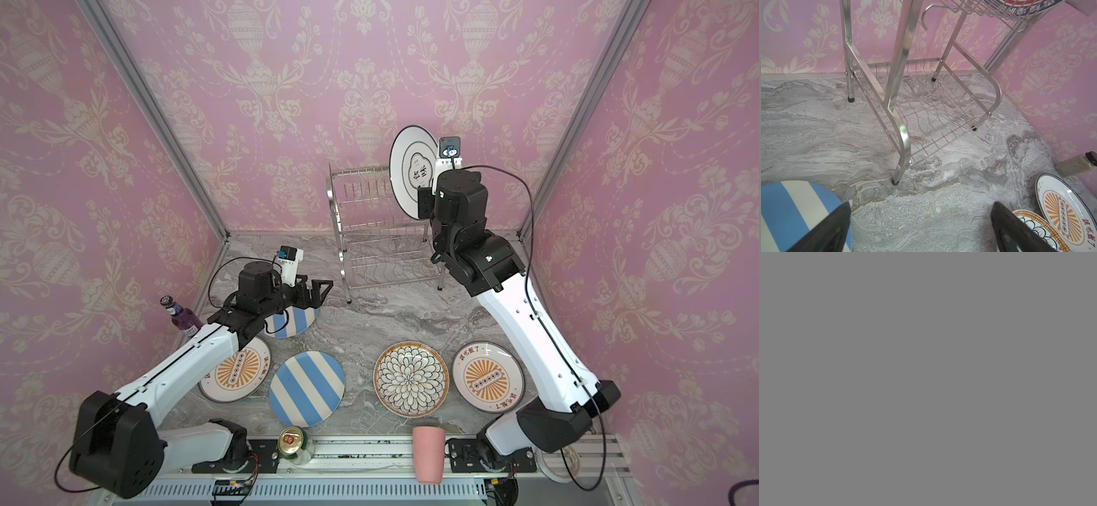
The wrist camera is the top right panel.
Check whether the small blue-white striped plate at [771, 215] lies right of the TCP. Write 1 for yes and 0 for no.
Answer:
0
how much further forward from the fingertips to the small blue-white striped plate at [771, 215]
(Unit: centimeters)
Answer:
8.0
